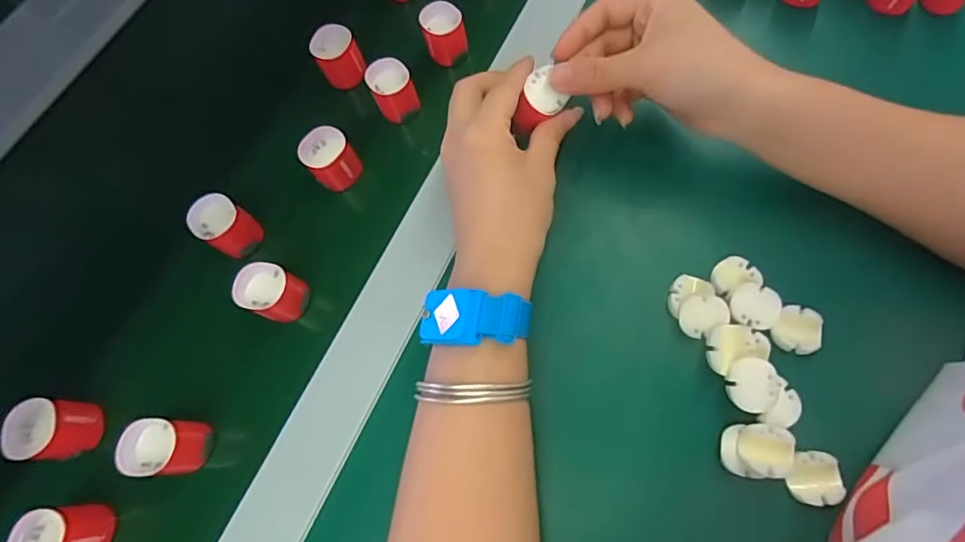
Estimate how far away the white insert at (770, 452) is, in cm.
28.2
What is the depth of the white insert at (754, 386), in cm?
29.1
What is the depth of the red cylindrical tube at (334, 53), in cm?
39.6
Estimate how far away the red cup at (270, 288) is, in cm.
33.0
